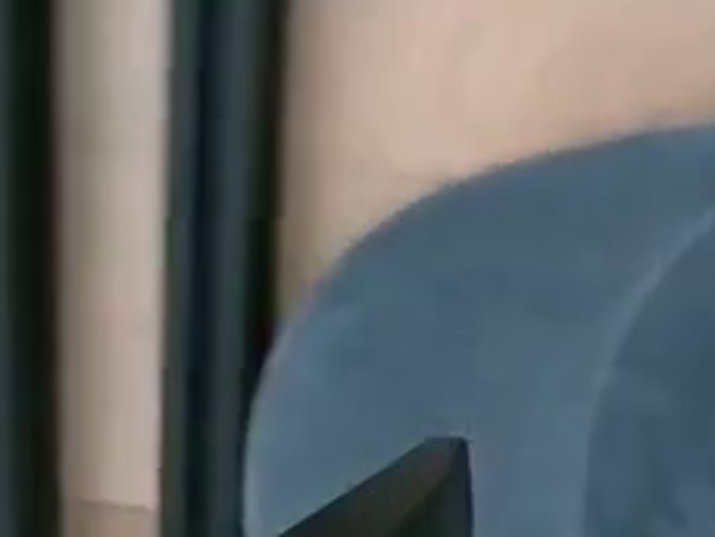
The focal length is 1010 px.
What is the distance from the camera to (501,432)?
240mm

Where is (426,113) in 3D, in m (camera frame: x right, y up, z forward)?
(0.017, 0.037, 0.244)

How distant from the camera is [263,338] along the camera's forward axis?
0.864ft

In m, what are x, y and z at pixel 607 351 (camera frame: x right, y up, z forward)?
(0.058, -0.019, 0.230)

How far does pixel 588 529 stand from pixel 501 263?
6.8 centimetres

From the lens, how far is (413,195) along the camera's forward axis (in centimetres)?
24.9

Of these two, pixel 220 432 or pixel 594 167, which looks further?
pixel 220 432

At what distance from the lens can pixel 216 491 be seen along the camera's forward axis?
10.54 inches

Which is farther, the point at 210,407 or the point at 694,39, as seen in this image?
the point at 210,407

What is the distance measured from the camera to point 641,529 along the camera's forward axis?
233 mm

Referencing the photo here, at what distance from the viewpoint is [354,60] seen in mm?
246

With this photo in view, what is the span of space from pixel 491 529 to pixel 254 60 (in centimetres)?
12.3

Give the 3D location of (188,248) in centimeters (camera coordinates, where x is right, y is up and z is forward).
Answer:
(-3.8, 0.5, 25.6)

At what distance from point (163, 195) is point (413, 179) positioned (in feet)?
0.191

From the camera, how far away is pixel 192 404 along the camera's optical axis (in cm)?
26.6

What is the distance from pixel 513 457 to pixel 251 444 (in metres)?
0.062

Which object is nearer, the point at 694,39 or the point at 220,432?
the point at 694,39

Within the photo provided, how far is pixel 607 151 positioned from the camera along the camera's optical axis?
22.4 cm

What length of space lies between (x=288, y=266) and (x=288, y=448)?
0.044 m

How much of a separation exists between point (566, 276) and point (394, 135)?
53 millimetres

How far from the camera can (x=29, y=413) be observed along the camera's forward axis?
0.277 metres
